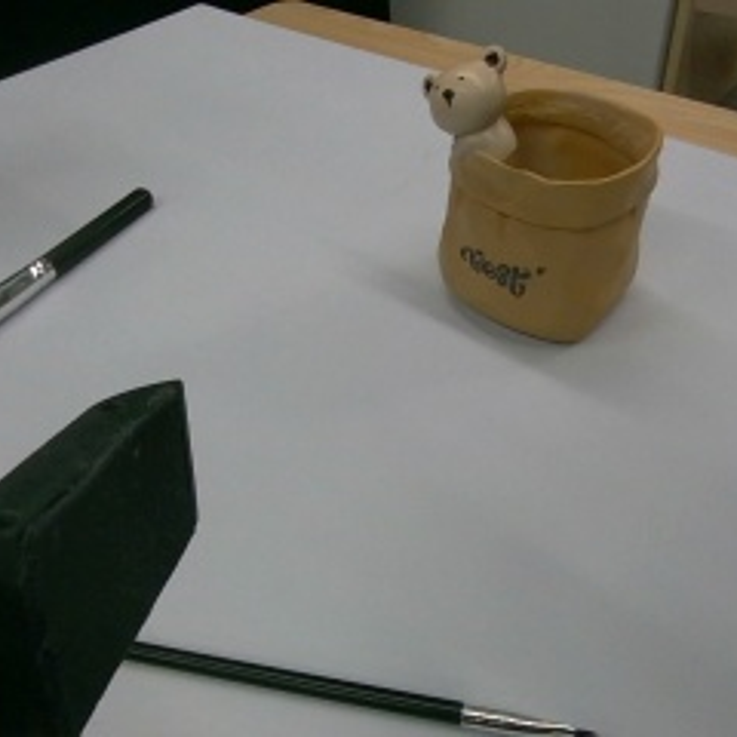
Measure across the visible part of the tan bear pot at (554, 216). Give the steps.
Real size ≈ 9.5 cm
Opposite edges: (469, 307), (567, 92)
Apparent size = √((567 - 469)² + (307 - 92)²) = 236 px
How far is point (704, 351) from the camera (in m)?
0.271
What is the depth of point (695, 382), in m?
0.259
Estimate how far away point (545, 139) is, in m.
0.280
